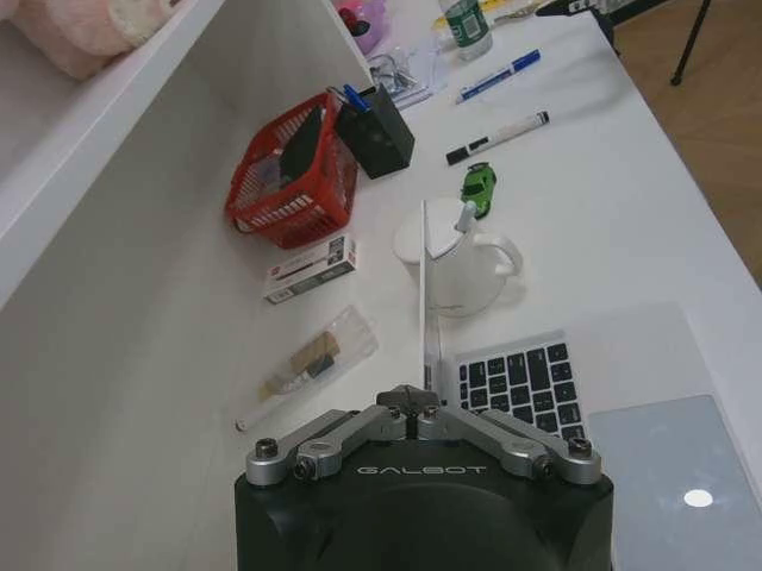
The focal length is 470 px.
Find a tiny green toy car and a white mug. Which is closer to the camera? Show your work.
Tiny green toy car: pixel (480, 186), depth ≈ 57.9 cm
White mug: pixel (464, 262), depth ≈ 44.7 cm
Depths: 44.7 < 57.9
Answer: white mug
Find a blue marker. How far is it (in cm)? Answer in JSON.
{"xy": [499, 74], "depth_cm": 73.1}
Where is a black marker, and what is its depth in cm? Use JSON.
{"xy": [499, 137], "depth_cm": 63.5}
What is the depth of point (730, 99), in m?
1.403
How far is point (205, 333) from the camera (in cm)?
62.3
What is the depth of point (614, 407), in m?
0.359
